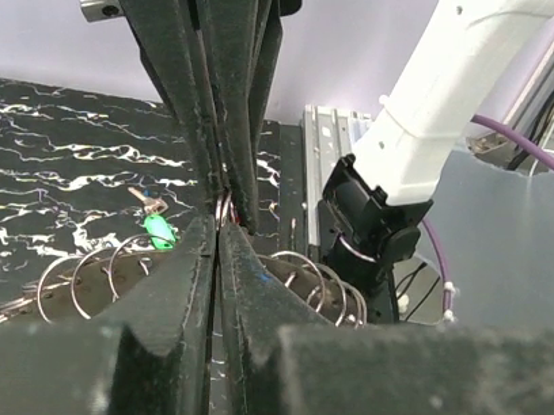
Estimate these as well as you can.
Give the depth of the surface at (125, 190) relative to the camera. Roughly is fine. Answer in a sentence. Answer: That's 60 centimeters.
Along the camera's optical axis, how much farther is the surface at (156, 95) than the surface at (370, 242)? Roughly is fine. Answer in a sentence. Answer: It's 25 centimeters farther away.
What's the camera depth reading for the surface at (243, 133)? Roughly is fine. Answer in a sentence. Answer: I'd say 15 centimeters.
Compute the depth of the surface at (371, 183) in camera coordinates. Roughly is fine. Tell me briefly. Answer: Close to 46 centimeters.
